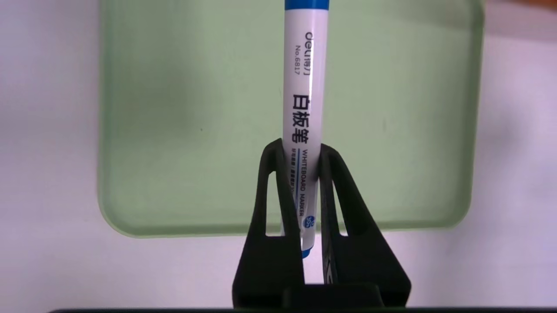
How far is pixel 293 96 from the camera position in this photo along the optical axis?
0.309 ft

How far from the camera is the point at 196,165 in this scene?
10.27 inches

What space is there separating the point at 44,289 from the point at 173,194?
135 millimetres

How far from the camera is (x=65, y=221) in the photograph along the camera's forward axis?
9.52 inches

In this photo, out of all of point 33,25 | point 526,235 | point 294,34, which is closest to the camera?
point 294,34

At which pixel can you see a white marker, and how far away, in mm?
(303, 99), 94 mm

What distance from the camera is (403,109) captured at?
0.305 metres

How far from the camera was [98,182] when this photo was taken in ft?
0.806

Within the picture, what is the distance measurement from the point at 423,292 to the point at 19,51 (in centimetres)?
46.5

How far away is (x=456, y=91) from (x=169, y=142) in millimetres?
317

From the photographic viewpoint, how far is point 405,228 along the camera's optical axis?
0.315 meters

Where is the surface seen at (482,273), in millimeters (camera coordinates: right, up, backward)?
(254, -143, -345)

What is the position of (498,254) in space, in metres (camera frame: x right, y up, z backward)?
(0.277, -0.121, -0.349)

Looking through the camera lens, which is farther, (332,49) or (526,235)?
(526,235)

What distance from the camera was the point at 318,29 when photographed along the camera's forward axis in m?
0.086

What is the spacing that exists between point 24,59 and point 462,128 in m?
0.436

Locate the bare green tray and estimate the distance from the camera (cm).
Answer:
(174, 131), 25.4 cm

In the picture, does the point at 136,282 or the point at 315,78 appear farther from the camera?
the point at 136,282

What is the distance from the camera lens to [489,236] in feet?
1.128
